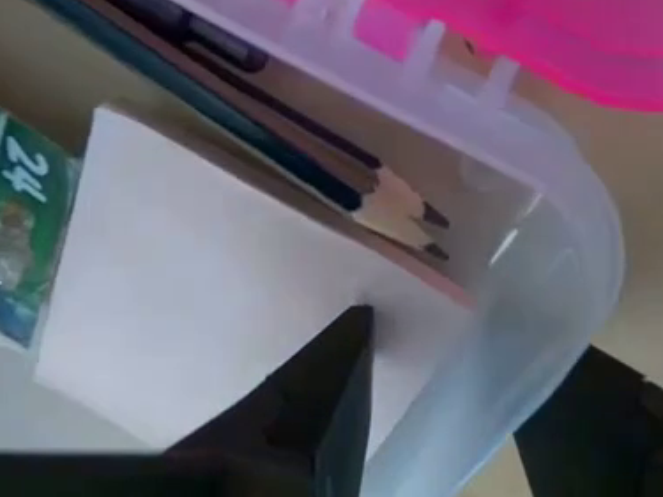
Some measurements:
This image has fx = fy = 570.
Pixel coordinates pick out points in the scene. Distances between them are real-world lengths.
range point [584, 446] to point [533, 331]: 0.9 inches.
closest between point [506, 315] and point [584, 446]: Point [584, 446].
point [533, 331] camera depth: 3.4 inches.
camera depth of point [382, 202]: 3.8 inches.
